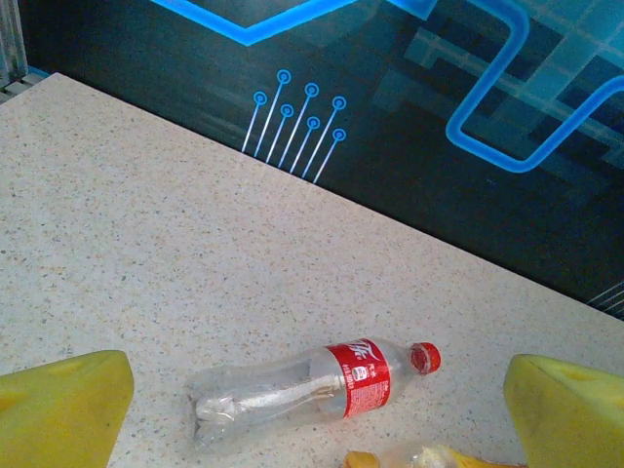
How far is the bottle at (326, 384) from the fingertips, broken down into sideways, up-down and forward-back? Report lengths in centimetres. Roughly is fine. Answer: 1 centimetre right, 17 centimetres down and 15 centimetres forward
